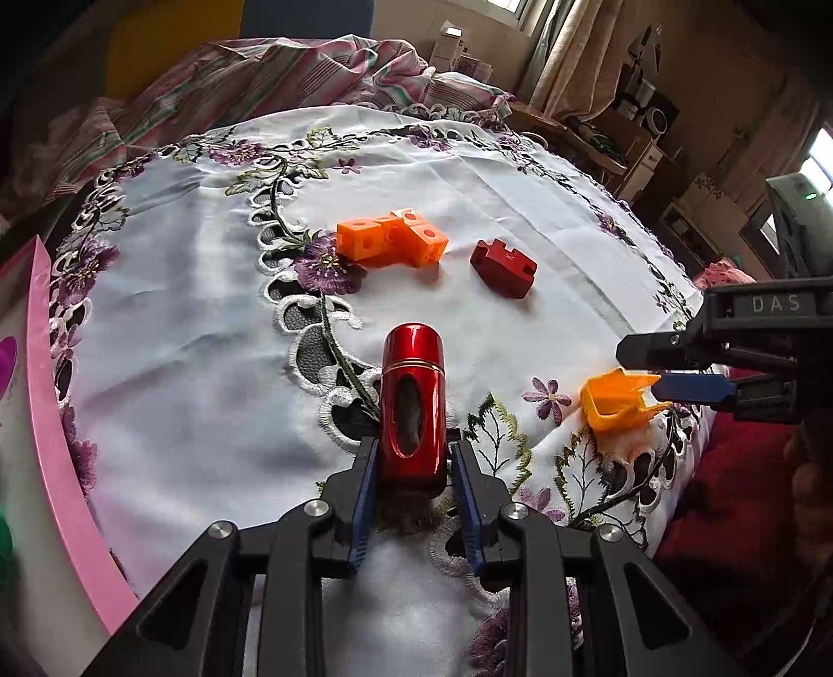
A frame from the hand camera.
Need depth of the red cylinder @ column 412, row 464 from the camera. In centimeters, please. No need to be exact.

11 centimeters

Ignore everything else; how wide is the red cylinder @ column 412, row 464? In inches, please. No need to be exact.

1 inch

